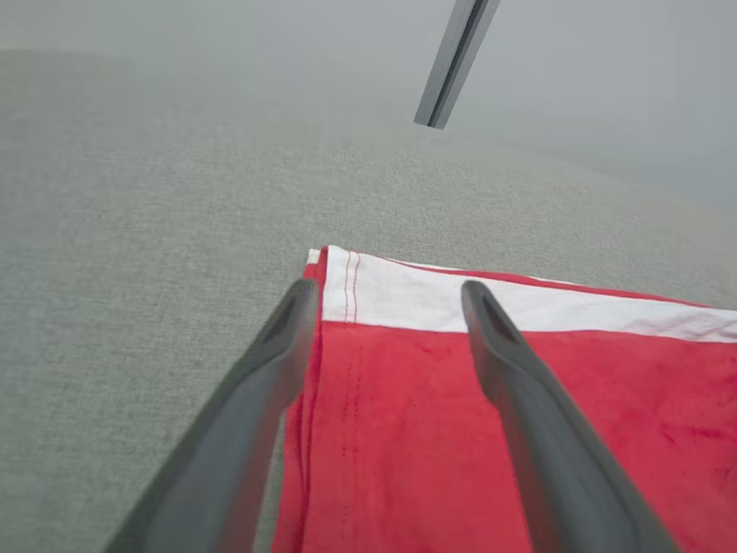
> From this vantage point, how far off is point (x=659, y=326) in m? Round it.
Estimated at 0.22 meters.
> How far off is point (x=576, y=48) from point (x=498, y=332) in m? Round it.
Straight line: 0.73 meters.
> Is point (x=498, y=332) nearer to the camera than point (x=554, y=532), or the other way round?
Point (x=554, y=532) is nearer.
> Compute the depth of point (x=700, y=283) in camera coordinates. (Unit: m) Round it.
Roughly 0.30 meters from the viewpoint.
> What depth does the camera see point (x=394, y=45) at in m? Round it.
Its depth is about 0.60 meters.
